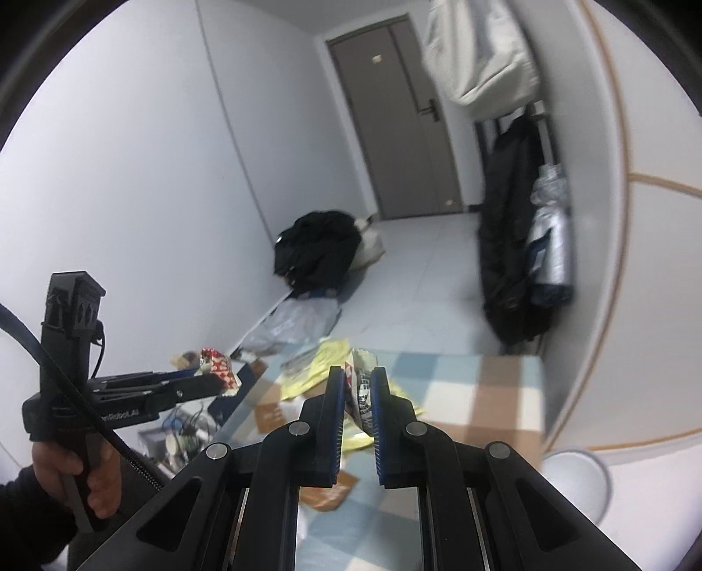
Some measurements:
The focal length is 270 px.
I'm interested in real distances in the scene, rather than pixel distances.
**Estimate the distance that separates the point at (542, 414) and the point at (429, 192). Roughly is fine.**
2.4 m

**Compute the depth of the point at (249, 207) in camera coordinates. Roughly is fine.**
1.3 m

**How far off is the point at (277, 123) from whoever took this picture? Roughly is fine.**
1.4 m

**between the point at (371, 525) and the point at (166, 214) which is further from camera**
the point at (166, 214)

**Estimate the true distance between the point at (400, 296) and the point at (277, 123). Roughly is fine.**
1.3 m

